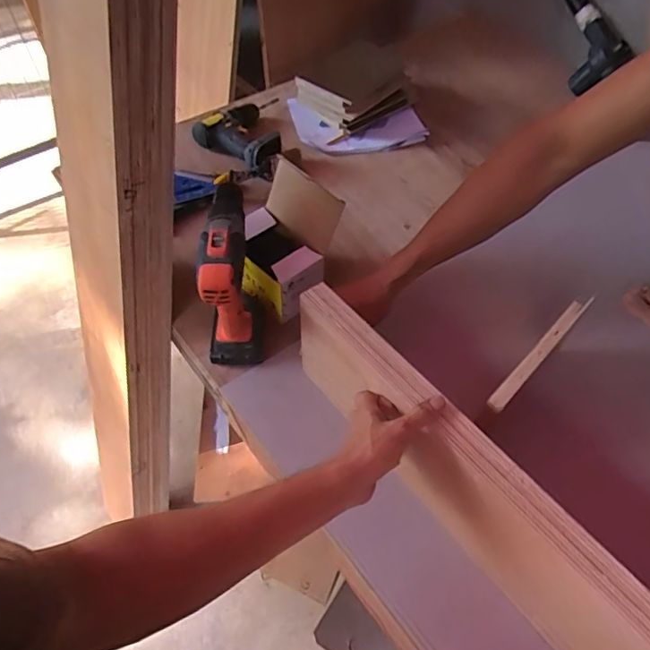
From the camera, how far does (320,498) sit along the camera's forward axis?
1.551 feet

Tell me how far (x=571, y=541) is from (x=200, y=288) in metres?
0.48

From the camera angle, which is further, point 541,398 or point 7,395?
point 7,395

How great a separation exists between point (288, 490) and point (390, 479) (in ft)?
0.93

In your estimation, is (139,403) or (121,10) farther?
(139,403)

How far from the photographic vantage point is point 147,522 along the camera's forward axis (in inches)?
17.15

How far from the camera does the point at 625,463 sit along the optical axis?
0.71 meters

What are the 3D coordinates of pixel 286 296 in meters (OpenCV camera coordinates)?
(-0.059, -0.043, 0.802)

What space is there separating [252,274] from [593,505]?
585mm

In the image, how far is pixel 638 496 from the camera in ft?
2.24

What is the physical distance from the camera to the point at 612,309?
2.773 feet

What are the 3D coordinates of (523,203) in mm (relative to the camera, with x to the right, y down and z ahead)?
(257, -157, 671)

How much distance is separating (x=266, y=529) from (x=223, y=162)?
86.0 cm

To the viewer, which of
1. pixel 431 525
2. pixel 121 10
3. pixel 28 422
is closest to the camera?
pixel 121 10

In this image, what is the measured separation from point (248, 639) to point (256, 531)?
1.07 m

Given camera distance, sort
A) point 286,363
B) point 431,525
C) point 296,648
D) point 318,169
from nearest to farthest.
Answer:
point 431,525, point 286,363, point 318,169, point 296,648

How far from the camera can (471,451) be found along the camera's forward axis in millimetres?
541

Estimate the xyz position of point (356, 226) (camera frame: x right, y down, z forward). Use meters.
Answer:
(0.060, -0.186, 0.984)

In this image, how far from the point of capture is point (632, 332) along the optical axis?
81.7 centimetres

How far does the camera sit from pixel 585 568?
476mm

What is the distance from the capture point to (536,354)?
65.6cm

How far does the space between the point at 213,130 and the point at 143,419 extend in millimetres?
587

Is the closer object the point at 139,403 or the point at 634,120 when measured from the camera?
the point at 634,120
